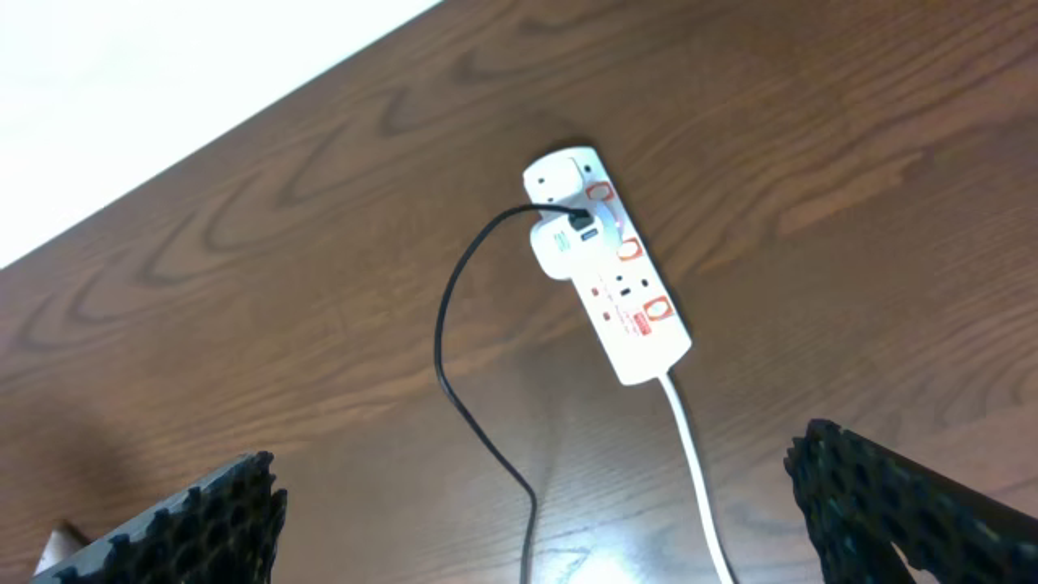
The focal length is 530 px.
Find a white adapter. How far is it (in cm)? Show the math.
Location: (592, 252)
Edge pixels: (543, 158), (656, 377)
Size in the image = √((656 − 543)² + (377 − 158)²) = 246 px
Real size ≈ 20.6 cm
Distance = focal length × real size / size in the image = 530 × 20.6 / 246 = 44.4 cm
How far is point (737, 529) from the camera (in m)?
0.42
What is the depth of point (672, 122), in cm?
45.9
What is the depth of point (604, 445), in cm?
45.1
